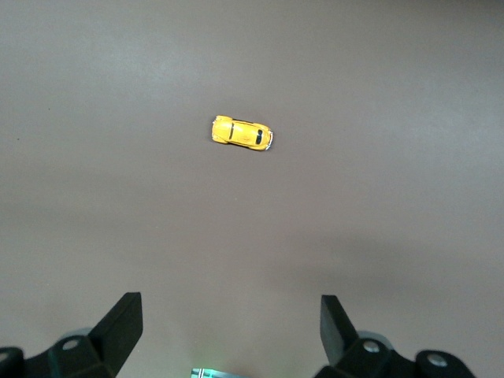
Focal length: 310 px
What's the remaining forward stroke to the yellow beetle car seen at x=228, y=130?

15.3 inches

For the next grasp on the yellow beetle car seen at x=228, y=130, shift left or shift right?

left

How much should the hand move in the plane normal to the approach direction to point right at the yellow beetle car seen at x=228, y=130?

left: 1.2 inches; up: 4.8 inches

